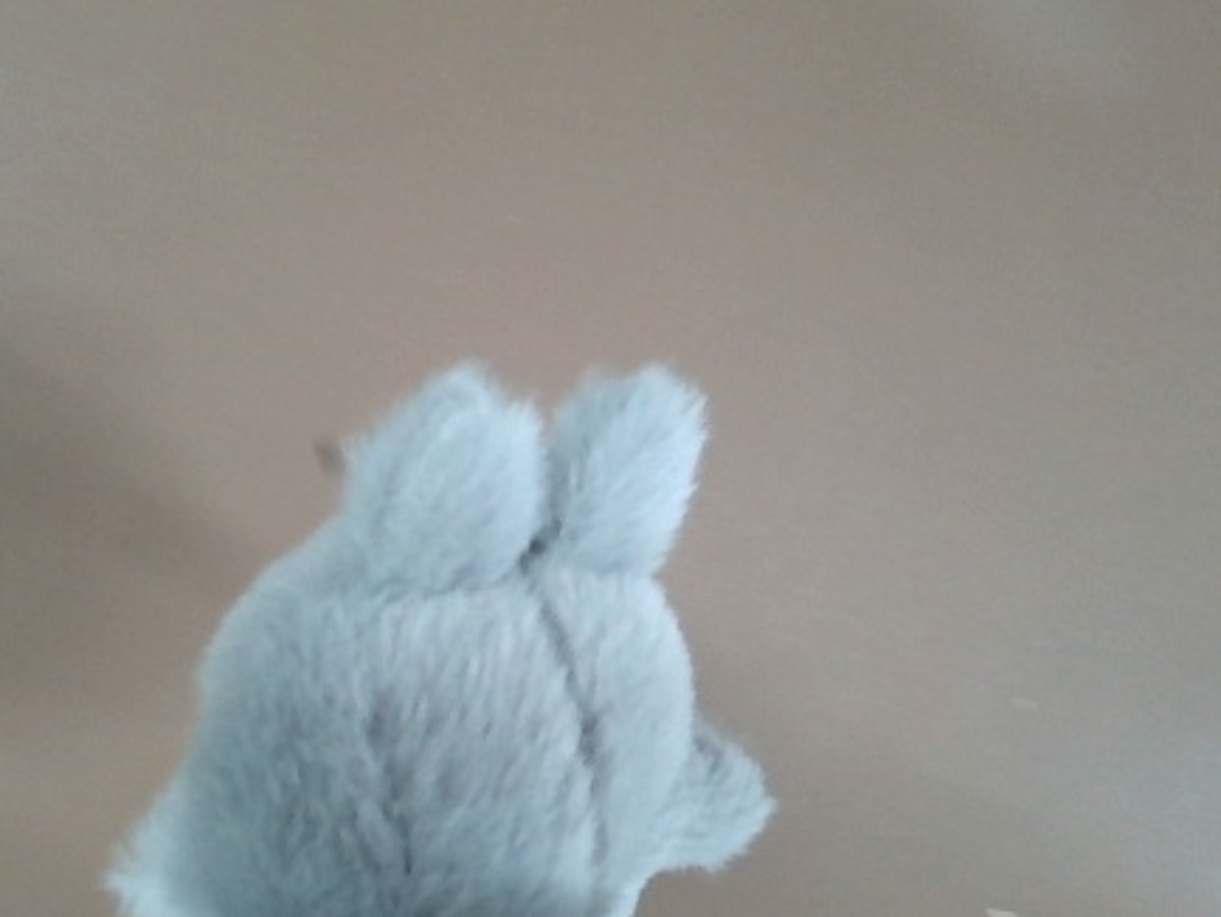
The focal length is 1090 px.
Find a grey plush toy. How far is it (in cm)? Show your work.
Location: (454, 755)
Endpoints: (253, 586), (637, 898)
Size in pixels = √((637 − 253)² + (898 − 586)²) = 495 px
Physical size ≈ 6.0 cm
Depth = focal length × physical size / size in pixels = 1090 × 6.0 / 495 = 13.2 cm
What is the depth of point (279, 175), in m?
0.305
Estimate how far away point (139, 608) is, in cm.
30.9
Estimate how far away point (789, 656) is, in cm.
37.8
